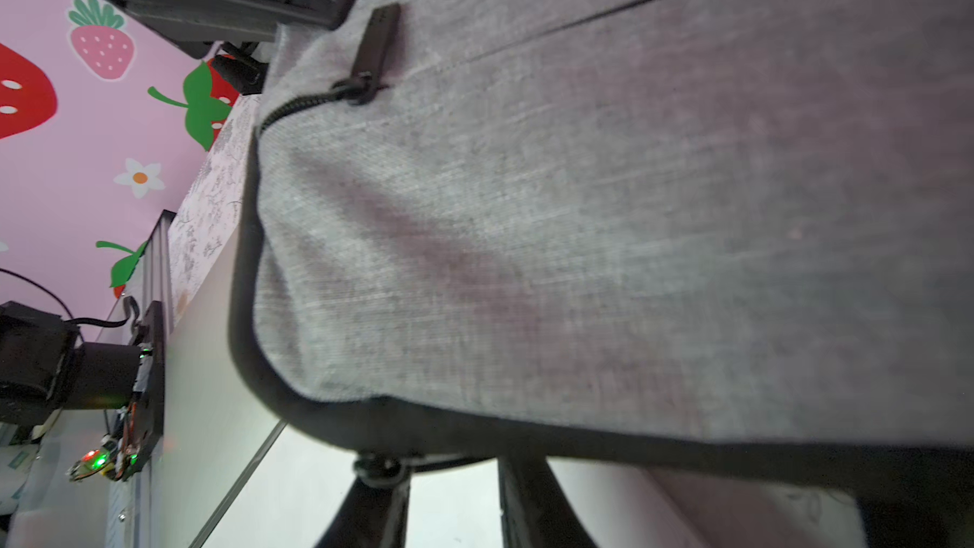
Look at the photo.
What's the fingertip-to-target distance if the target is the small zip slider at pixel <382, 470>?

3 cm

